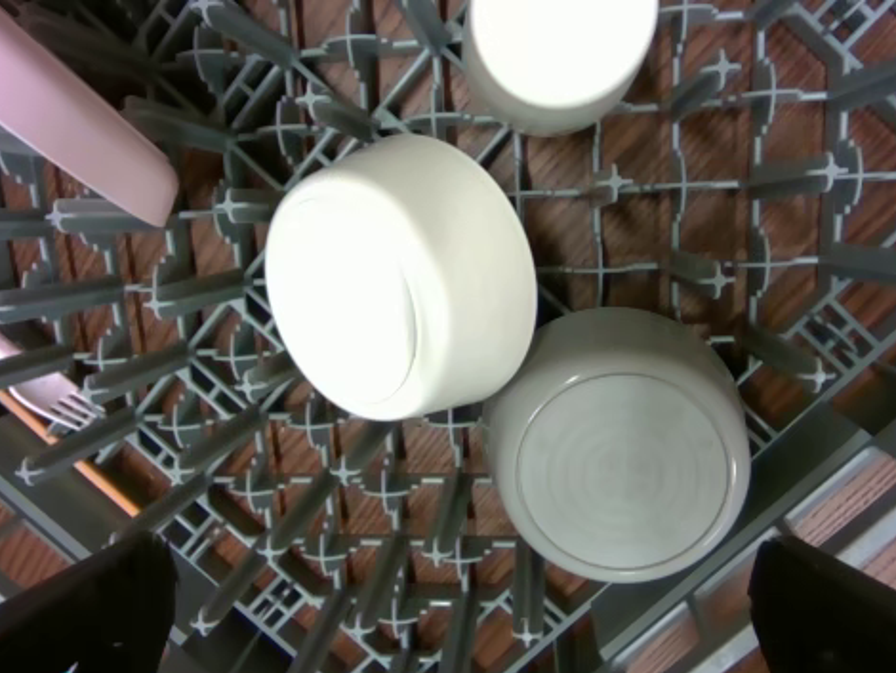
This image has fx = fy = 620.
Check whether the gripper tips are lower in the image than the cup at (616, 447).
yes
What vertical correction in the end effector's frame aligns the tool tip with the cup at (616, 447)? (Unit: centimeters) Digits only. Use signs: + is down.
7
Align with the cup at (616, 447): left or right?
right
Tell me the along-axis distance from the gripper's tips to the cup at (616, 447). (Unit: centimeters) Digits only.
13
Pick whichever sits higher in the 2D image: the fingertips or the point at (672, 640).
the fingertips
